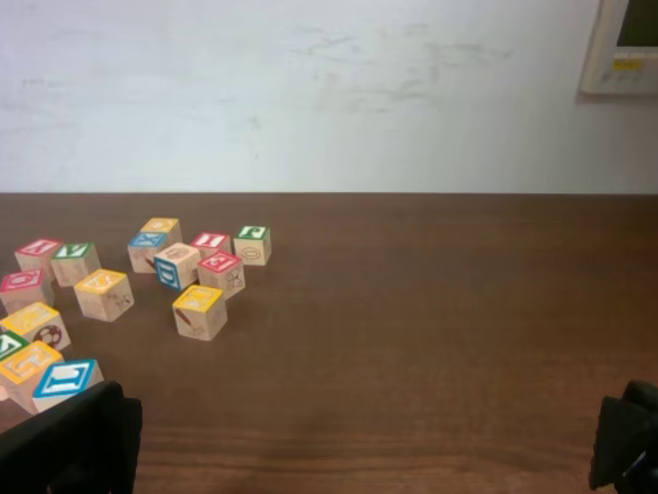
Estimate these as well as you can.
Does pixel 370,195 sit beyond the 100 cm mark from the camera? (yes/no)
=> no
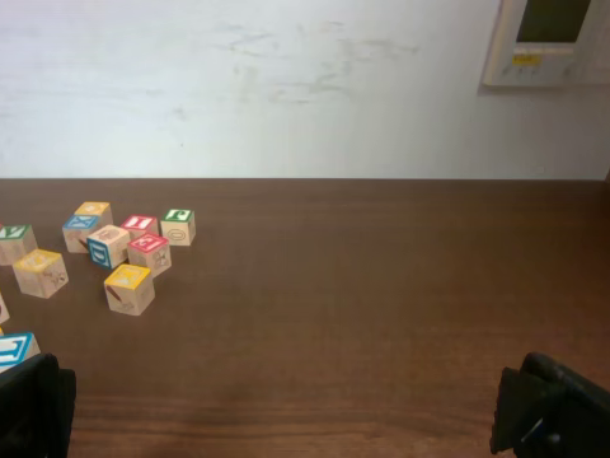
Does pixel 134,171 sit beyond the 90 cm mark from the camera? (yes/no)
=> no
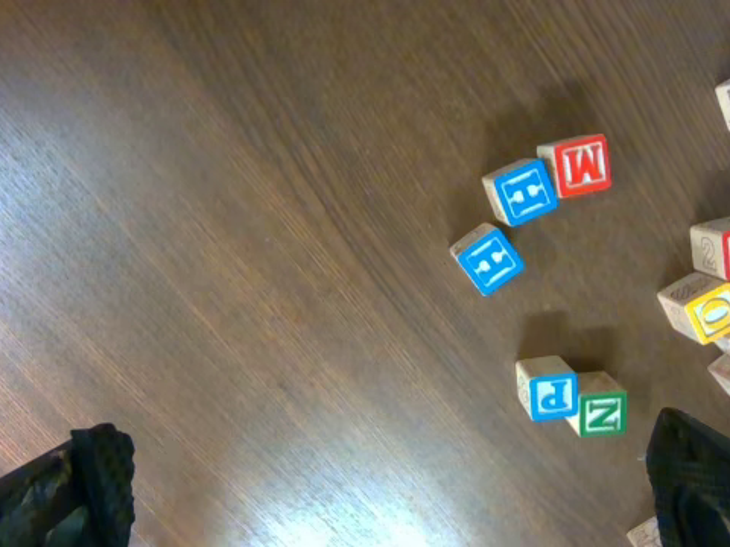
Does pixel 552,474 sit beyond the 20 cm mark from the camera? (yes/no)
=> yes
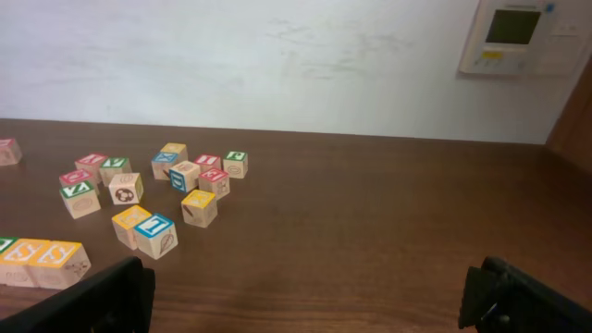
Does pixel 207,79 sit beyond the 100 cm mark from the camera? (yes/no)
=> no
